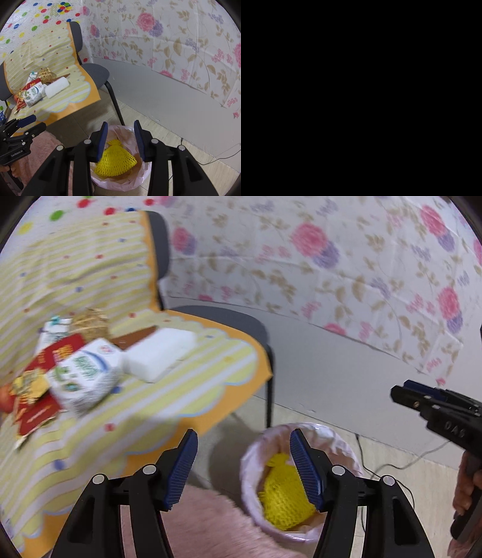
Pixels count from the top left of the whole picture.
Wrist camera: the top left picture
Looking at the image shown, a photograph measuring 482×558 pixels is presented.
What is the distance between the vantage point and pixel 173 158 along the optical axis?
63 millimetres

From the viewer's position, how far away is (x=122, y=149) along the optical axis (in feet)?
1.25

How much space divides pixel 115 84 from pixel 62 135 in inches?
26.11

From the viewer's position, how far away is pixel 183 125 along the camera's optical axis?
49.4cm

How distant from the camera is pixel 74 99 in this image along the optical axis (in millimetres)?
275

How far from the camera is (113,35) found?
505mm

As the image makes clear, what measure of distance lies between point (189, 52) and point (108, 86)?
0.38 meters

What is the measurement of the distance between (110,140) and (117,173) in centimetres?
16.2

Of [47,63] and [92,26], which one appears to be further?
[92,26]

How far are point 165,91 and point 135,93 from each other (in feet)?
0.83

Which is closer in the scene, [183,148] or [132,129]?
[183,148]

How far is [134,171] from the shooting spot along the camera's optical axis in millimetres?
300

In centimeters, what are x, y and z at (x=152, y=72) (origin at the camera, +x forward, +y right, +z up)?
(48.1, 18.0, 16.7)

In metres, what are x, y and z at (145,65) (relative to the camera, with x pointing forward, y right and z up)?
(0.484, 0.146, 0.206)

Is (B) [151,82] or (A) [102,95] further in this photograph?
(A) [102,95]

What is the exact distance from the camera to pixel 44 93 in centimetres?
28.3

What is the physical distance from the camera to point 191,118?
0.42 metres
